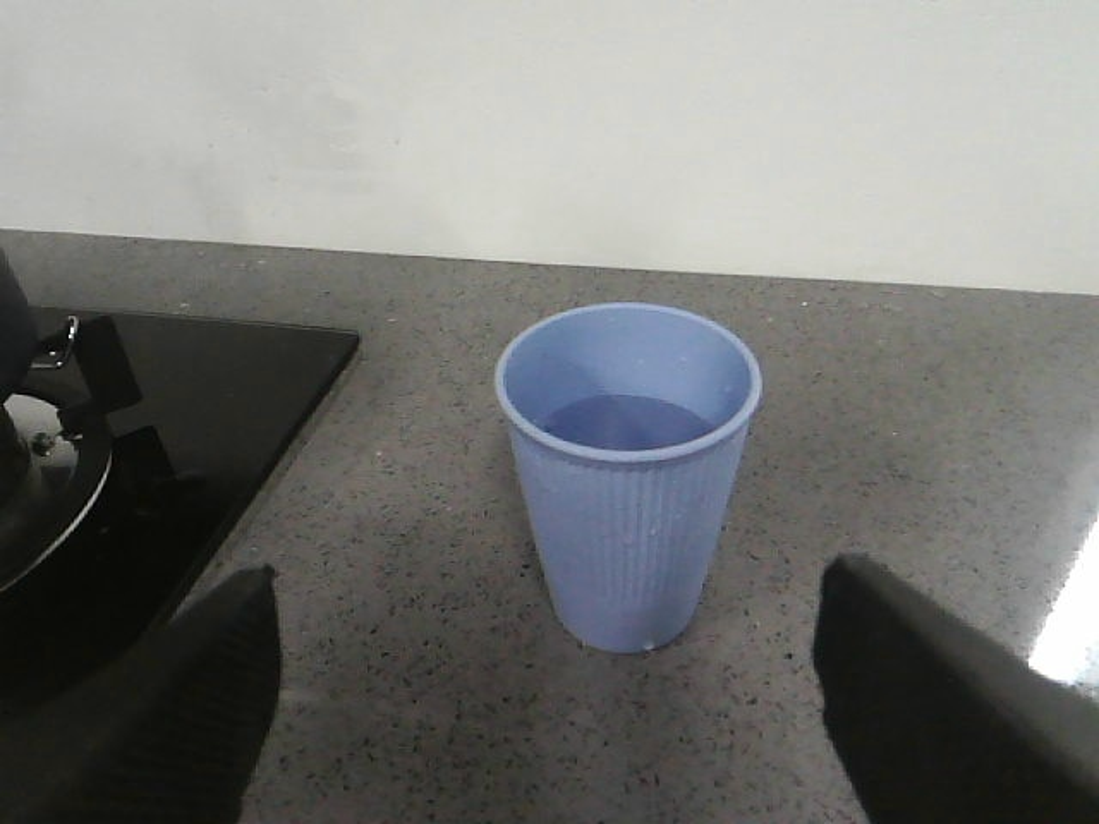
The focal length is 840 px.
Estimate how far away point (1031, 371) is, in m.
0.435
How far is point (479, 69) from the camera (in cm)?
47.5
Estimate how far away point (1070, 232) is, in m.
0.466
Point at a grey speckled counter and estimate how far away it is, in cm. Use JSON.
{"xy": [414, 517], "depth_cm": 36.9}
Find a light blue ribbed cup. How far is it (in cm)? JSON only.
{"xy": [627, 472], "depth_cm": 23.4}
